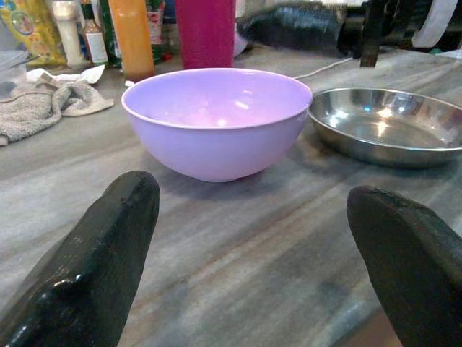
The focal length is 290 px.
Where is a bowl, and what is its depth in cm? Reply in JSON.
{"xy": [227, 139], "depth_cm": 17.2}
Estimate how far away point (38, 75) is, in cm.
45.0
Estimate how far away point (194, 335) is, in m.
0.13
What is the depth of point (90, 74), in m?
0.46
